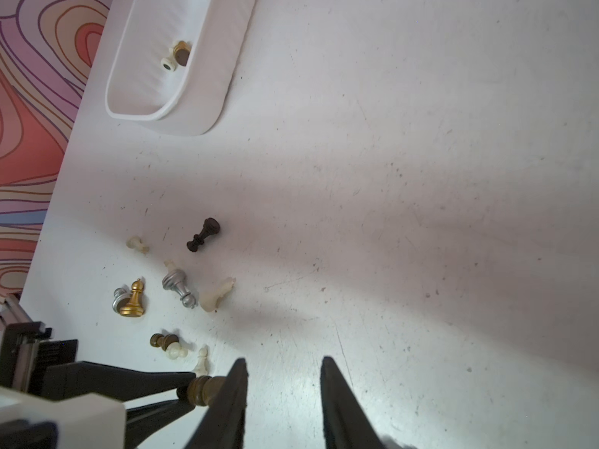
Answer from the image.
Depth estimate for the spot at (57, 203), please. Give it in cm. 47.1 cm
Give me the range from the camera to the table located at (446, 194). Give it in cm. 19.1 cm
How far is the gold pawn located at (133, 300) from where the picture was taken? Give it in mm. 301 mm
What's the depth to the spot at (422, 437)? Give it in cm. 17.1 cm
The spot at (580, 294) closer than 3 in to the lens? Nope
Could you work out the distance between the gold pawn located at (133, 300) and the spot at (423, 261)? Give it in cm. 31.7 cm
